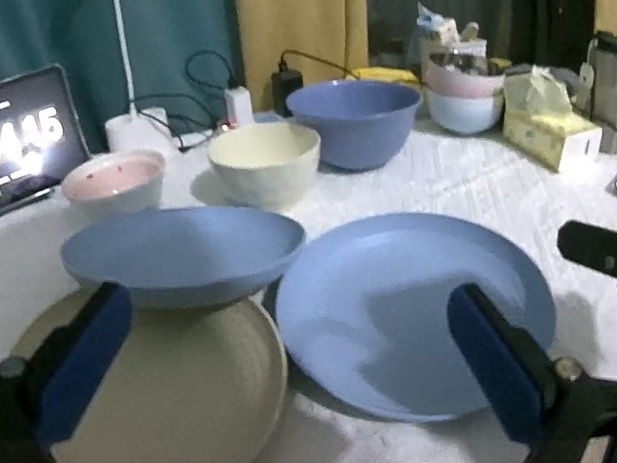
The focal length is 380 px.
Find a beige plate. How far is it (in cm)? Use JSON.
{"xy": [164, 407], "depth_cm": 19.6}
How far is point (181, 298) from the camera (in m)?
0.209
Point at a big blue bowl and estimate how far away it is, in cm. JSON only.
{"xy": [354, 124], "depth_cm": 39.0}
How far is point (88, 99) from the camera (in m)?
0.541
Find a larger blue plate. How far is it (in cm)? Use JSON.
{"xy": [414, 314], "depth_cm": 24.7}
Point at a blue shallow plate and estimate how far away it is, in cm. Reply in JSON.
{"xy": [183, 252], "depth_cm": 33.3}
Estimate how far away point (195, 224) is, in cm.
36.5
